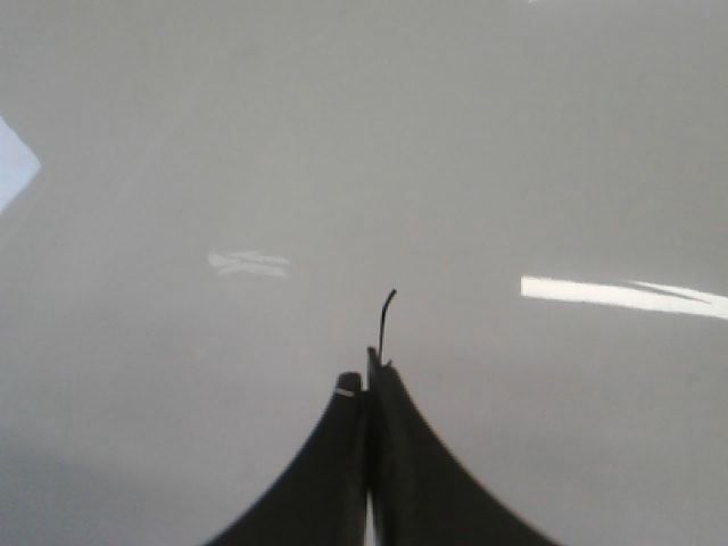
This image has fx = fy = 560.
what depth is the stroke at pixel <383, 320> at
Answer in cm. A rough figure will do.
The camera is 42 centimetres from the stroke at pixel <383, 320>.
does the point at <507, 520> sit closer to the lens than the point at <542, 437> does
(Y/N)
Y
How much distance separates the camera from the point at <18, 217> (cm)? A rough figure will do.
It's about 56 centimetres away.
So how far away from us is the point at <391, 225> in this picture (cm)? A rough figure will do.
I'd say 43 centimetres.
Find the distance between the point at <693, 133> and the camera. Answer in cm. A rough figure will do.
Roughly 37 centimetres.
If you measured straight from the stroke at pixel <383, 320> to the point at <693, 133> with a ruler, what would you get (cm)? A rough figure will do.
Estimated: 24 centimetres.
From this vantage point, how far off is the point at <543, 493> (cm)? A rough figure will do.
Around 38 centimetres.
